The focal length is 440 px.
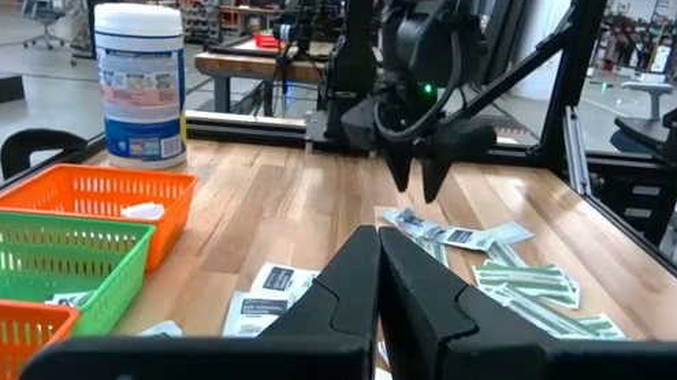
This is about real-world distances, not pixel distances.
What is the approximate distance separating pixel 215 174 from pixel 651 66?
4367 millimetres

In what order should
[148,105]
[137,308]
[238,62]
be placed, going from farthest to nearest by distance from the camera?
1. [238,62]
2. [148,105]
3. [137,308]

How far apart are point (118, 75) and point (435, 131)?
36.2 cm

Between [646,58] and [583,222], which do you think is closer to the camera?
[583,222]

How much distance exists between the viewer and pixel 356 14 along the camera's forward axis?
0.65 m

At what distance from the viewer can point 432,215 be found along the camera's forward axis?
0.56m

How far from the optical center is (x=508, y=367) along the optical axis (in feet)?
0.14

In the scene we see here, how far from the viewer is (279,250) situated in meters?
0.46

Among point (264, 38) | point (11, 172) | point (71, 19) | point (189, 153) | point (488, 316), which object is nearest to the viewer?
point (488, 316)

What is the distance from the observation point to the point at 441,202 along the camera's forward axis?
0.59 m

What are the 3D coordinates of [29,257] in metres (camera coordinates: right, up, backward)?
(-0.262, -0.057, -0.376)

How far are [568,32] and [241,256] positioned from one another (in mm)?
587

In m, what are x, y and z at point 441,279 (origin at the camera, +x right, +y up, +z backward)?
(0.017, -0.015, -0.076)

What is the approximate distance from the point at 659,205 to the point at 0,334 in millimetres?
930

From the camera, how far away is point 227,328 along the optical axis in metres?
0.34

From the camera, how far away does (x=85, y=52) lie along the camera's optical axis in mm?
4412

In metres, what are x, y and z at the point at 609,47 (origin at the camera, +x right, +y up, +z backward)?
(2.417, 1.277, -3.863)

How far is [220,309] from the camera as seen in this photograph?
0.36 metres

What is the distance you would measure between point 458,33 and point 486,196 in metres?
0.31

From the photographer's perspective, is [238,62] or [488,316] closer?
[488,316]

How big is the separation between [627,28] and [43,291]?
4.65 metres

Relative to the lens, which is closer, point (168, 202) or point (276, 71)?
point (168, 202)

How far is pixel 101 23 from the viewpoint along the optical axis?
1.585 feet
